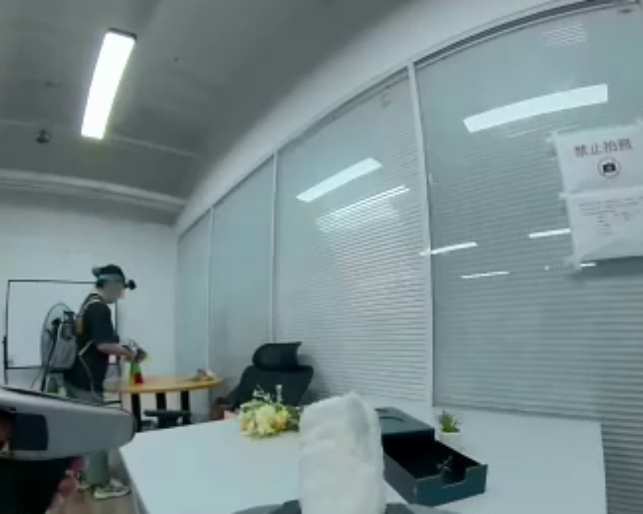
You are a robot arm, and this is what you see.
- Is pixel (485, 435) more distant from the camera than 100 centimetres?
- no
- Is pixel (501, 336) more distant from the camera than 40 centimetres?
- yes
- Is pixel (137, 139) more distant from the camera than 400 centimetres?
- no
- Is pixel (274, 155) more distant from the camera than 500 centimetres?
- no
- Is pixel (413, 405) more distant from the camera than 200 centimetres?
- no
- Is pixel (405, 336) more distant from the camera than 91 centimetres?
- yes
